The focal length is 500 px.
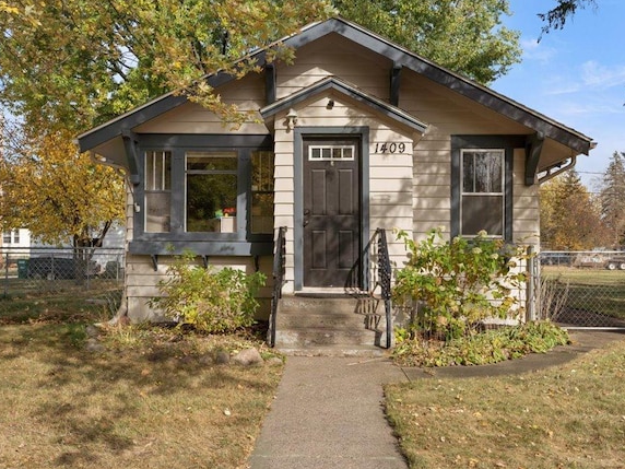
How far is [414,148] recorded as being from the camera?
9.25 meters

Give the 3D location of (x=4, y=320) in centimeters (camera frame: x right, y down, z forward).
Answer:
(-644, 181, 1058)

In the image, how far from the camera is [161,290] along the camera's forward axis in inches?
351

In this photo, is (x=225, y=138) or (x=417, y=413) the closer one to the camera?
(x=417, y=413)

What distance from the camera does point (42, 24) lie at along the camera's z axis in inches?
237

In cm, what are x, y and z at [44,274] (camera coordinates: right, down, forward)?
(-936, 142, 1764)

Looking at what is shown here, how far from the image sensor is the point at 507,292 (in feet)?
25.8

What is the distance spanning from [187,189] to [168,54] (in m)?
3.53

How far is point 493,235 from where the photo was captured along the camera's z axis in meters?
9.16

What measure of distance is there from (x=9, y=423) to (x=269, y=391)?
2.46 meters

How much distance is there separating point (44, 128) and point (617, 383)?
19541mm

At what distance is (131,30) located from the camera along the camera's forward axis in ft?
22.1

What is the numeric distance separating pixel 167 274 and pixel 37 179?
12488 millimetres

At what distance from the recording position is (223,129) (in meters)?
9.24

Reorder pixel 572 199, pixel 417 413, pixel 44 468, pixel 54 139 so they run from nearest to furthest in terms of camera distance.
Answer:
pixel 44 468
pixel 417 413
pixel 54 139
pixel 572 199

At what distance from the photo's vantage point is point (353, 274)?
27.7 ft

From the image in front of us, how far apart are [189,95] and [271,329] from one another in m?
3.55

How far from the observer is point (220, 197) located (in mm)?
9526

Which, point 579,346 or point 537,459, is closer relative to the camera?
point 537,459

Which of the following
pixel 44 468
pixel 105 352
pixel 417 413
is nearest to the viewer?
pixel 44 468

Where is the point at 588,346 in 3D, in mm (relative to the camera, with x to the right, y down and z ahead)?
(4364, 1763, 7777)

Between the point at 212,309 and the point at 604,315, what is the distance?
910cm

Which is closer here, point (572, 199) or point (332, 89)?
point (332, 89)
